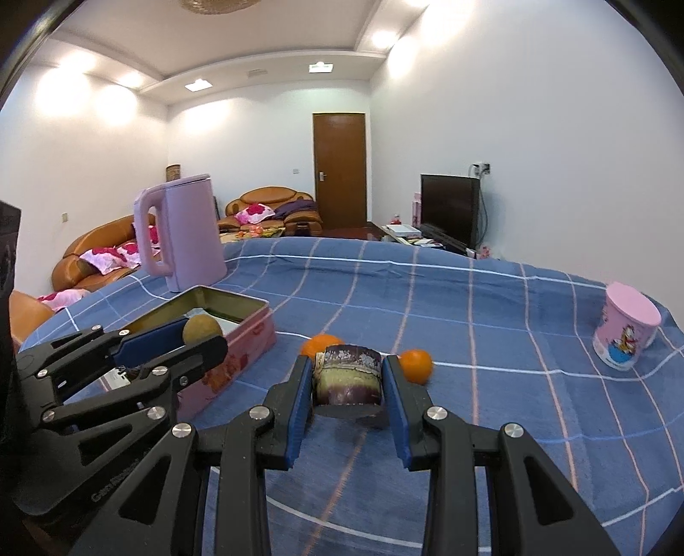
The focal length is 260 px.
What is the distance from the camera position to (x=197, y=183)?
0.390 meters

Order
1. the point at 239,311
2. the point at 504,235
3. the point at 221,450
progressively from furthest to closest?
1. the point at 504,235
2. the point at 239,311
3. the point at 221,450

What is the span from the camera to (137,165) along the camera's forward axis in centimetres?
254.6

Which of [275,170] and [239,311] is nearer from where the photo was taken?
[239,311]

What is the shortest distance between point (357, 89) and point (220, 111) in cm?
233.5

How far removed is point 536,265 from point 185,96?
5.174 meters

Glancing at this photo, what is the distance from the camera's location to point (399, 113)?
2509 millimetres

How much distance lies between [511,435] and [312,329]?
10.85 inches

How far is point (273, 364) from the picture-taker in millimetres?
260

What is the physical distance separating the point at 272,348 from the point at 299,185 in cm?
419.0

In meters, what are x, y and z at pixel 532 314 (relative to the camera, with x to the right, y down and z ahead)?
(0.268, 0.029, 0.304)

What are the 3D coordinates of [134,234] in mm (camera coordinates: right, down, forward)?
(-2486, -711, 2301)

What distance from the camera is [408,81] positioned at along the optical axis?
6.828 feet

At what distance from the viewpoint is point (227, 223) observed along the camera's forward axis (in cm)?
319.9

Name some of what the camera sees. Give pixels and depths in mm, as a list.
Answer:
- purple cut cylinder [346,377]: 108 mm

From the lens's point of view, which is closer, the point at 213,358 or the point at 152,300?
the point at 213,358

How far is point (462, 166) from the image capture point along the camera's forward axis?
160.3cm

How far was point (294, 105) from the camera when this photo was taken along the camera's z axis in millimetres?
3425
